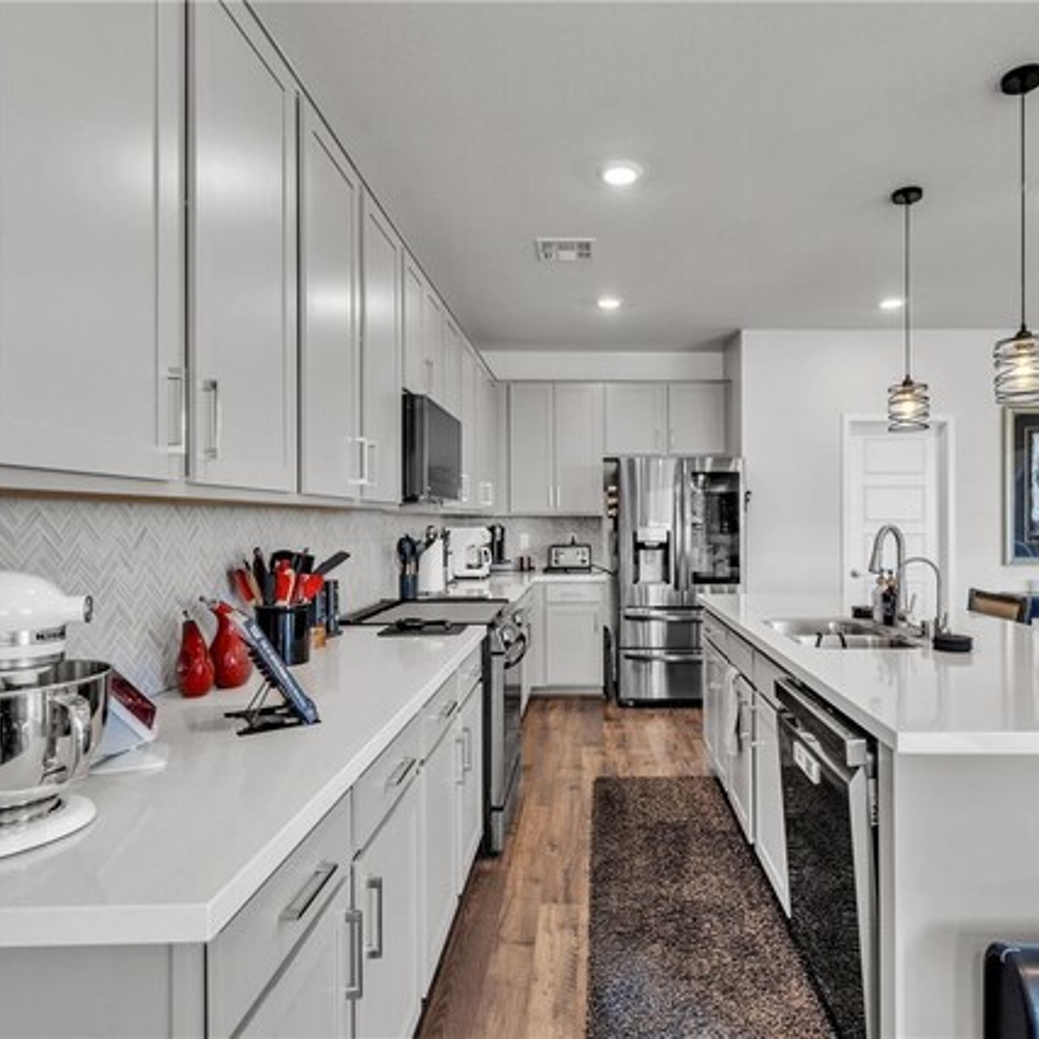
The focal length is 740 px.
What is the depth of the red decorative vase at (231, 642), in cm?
175.5
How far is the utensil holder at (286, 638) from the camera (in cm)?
193.4
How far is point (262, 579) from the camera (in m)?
2.085
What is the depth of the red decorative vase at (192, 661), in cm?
167.2
